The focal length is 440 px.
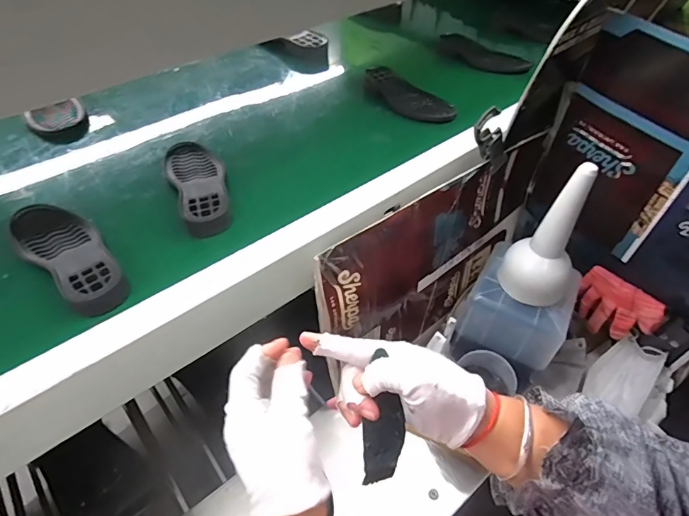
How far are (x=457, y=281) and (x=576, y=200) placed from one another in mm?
301

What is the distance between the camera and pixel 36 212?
0.514m

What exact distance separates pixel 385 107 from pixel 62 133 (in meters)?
0.519

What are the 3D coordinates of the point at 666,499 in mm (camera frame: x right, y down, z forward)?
(222, 167, 301)

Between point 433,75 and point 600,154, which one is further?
point 433,75

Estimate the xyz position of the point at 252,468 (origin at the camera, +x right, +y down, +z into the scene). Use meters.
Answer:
(-0.063, 0.144, 0.299)

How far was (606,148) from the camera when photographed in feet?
1.969

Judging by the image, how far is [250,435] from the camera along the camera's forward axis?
1.011 ft

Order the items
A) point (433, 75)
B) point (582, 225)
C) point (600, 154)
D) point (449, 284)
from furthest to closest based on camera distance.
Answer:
point (433, 75)
point (449, 284)
point (582, 225)
point (600, 154)

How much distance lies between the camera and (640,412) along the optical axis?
26.72 inches

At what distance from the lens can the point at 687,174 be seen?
1.734 ft

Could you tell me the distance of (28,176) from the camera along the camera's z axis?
60.3 cm

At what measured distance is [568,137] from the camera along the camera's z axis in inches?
25.53

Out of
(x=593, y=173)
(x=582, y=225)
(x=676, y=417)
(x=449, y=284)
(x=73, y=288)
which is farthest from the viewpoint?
(x=676, y=417)

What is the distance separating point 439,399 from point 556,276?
0.337 m

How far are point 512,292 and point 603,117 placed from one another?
0.266m

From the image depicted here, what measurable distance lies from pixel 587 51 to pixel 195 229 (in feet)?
1.816

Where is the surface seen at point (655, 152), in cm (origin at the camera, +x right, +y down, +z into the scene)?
(39.5, -13.5, 55.3)

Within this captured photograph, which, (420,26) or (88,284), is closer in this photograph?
(88,284)

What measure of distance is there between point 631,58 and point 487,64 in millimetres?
363

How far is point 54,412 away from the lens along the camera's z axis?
470 millimetres

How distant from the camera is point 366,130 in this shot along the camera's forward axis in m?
0.718

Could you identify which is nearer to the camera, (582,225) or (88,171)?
(88,171)
